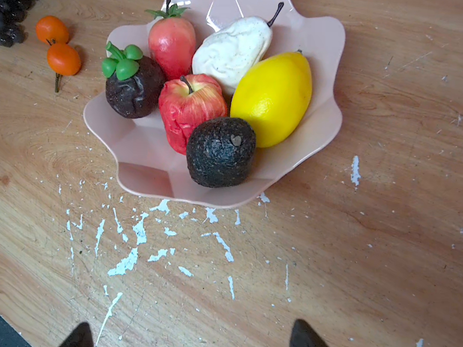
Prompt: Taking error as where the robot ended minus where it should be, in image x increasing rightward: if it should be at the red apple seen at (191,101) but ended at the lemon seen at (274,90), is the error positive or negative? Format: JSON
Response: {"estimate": "positive"}

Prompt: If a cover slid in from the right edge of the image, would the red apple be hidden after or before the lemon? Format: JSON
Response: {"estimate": "after"}

